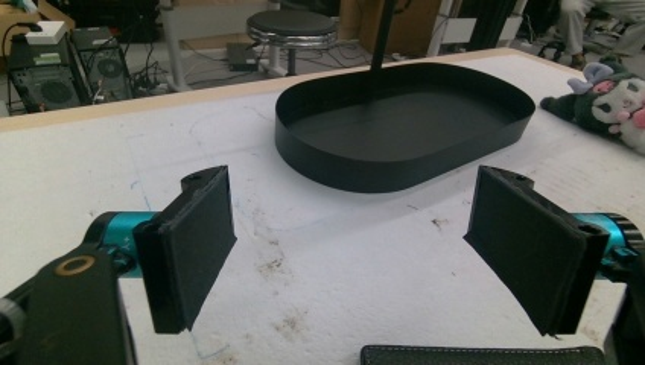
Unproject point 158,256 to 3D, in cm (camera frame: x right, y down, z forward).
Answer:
(-3.5, 1.6, 7.0)

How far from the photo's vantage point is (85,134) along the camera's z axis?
0.932ft

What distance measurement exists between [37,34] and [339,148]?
1440mm

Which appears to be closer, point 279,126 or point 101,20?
point 279,126

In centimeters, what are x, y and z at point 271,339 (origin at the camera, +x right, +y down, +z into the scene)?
(-2.5, 7.8, 16.3)

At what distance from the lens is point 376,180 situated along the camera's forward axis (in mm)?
248

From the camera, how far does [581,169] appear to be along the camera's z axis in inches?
12.30

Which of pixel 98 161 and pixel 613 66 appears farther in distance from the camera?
pixel 613 66

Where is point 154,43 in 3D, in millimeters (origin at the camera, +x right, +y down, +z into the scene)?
(-1154, -956, 2248)

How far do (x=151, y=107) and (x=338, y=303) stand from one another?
276 mm

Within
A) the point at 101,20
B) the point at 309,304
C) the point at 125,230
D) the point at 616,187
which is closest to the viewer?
the point at 125,230

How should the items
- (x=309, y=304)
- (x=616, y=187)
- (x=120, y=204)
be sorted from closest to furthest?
(x=309, y=304) < (x=120, y=204) < (x=616, y=187)

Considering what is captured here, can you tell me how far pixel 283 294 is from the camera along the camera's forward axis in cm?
18.3

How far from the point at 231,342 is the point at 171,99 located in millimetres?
278

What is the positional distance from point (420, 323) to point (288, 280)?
7.6 cm

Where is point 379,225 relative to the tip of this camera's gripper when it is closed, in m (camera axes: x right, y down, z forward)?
(0.030, 0.023, 0.117)

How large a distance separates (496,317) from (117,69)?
1578mm

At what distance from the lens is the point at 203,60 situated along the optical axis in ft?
7.108

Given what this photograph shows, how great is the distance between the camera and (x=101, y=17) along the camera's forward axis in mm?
2111

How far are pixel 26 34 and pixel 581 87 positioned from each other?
1.616 m

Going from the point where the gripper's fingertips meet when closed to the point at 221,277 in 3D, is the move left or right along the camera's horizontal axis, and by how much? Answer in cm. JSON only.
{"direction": "left", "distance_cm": 6.7}

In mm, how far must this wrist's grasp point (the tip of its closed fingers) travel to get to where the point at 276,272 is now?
99

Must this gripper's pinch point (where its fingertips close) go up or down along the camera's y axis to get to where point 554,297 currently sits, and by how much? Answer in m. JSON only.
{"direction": "down", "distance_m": 0.019}

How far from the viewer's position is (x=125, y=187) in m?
0.237

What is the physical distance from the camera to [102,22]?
2127 mm

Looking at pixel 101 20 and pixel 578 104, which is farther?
pixel 101 20

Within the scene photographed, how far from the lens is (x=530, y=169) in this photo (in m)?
0.304
